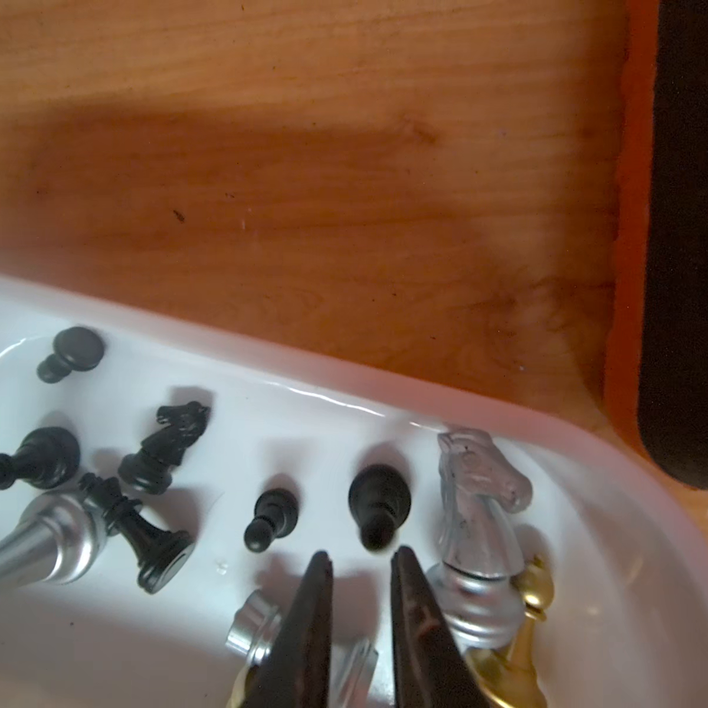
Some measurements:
**You're trying to reach the silver knight at (478, 495). Move left or right?
A) right
B) left**
A

**The distance from the gripper fingertips to the black pawn at (380, 501) is what?
A) 1.0 centimeters
B) 3.0 centimeters
C) 1.7 centimeters
D) 5.3 centimeters**
B

**Report fingertip-to-black knight at (169, 445) range.
A) 30.6 centimeters
B) 59.0 centimeters
C) 8.2 centimeters
D) 15.9 centimeters**
C

**Measured only along the gripper's pointing direction, how far away from the fingertips is the silver knight at (478, 495)?
A) 5.8 centimeters
B) 3.8 centimeters
C) 9.0 centimeters
D) 2.4 centimeters**
D

